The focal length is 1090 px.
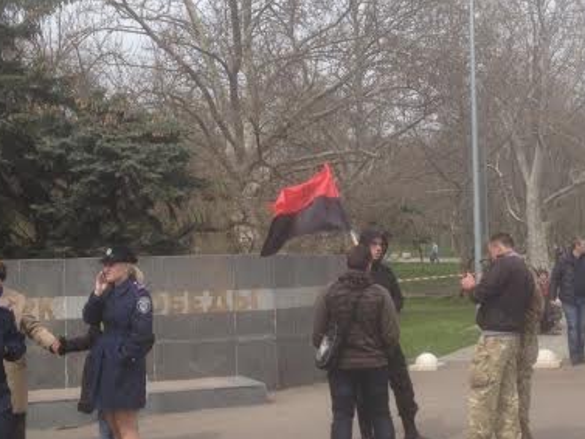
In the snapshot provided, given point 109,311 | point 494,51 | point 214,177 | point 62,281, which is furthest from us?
point 494,51

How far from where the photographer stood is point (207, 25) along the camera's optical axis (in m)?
23.2

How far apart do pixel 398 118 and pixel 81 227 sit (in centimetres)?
1075

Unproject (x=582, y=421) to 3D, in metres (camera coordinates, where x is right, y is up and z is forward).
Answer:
(2.70, -1.88, 10.01)

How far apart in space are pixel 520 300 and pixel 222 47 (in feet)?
49.9

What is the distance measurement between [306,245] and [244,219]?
26.1 ft

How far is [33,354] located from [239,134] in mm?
10742

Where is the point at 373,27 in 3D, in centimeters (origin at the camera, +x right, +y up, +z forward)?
(164, 390, 2206)

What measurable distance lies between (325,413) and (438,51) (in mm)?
12645

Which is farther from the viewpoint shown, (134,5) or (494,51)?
(494,51)

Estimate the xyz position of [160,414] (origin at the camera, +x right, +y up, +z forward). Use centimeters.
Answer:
(-137, -204, 1142)

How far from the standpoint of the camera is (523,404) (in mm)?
8416

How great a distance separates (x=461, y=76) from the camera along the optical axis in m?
23.5

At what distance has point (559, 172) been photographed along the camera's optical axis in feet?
160

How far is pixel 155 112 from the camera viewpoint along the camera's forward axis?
69.5 feet

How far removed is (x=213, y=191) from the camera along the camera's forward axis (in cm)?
1688

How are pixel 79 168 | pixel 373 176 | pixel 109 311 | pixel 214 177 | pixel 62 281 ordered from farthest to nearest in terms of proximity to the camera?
pixel 373 176, pixel 214 177, pixel 79 168, pixel 62 281, pixel 109 311

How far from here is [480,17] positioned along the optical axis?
1167 inches

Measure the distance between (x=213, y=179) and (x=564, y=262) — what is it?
6.47 metres

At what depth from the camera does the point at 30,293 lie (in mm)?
12286

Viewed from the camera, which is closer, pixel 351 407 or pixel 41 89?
pixel 351 407

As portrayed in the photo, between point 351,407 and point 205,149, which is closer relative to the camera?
point 351,407

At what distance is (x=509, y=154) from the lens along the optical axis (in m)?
45.9
